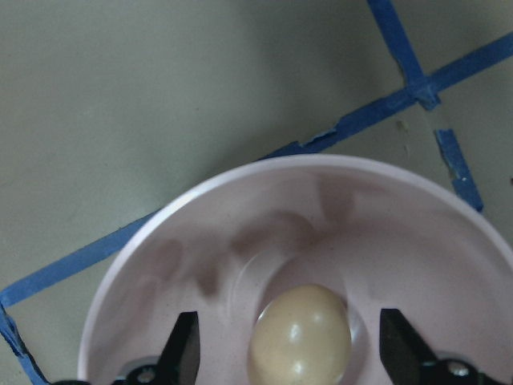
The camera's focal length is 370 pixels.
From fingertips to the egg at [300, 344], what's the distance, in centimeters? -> about 1.0 cm
